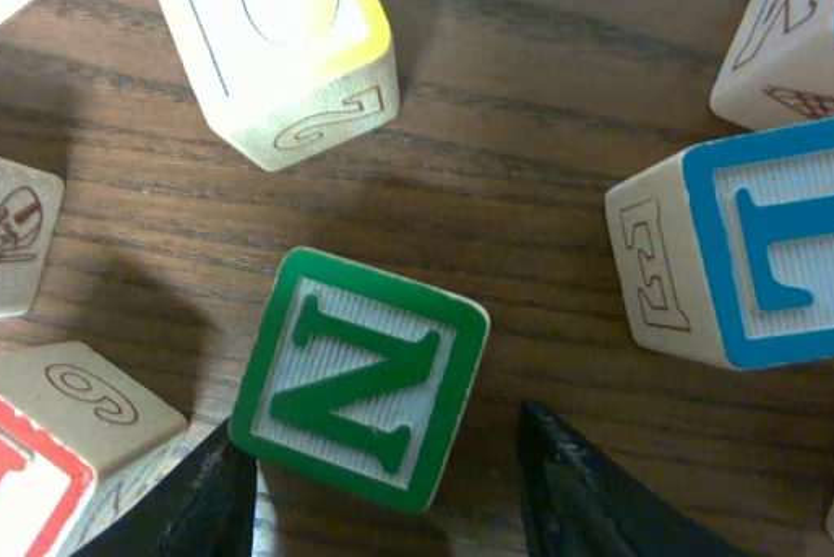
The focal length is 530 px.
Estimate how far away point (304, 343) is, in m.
0.075
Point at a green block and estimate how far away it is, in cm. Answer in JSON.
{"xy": [372, 338], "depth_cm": 7.4}
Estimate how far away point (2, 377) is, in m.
0.080
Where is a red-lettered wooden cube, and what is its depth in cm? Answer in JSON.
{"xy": [30, 445], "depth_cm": 7.5}
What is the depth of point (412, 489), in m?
0.074
